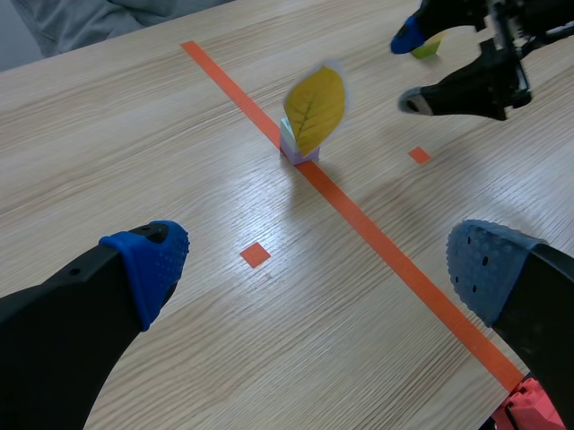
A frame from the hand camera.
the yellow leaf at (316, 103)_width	6.2 cm
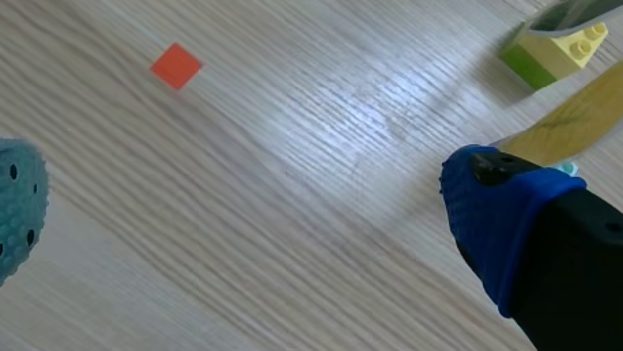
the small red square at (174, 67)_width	1.9 cm
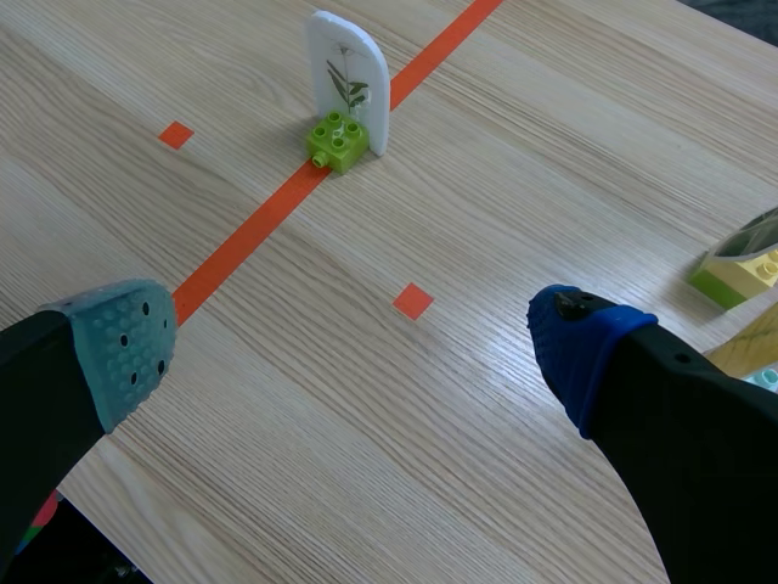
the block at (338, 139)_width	3.7 cm
